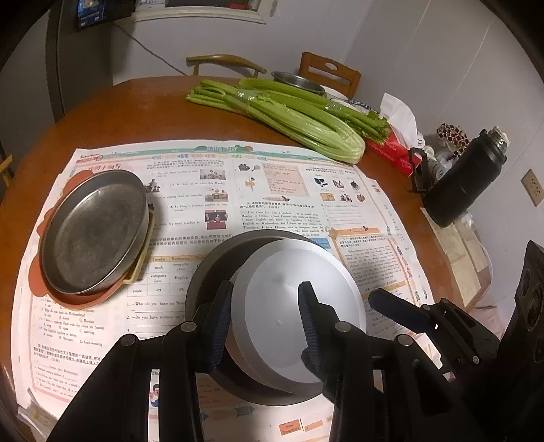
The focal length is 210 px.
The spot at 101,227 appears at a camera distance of 16.1 centimeters.
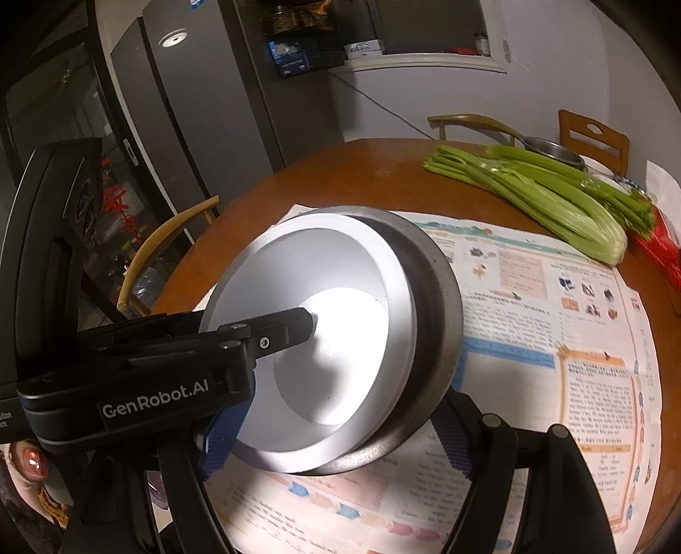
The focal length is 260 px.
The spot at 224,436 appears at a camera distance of 7.5 centimeters.
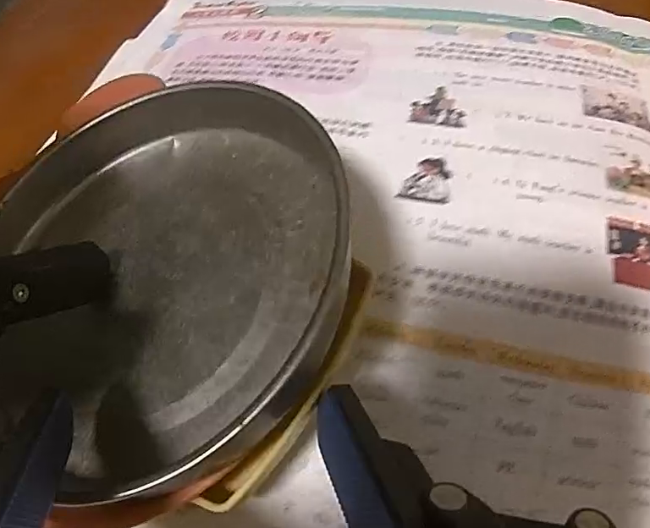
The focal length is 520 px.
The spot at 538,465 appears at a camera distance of 12.7 centimeters.
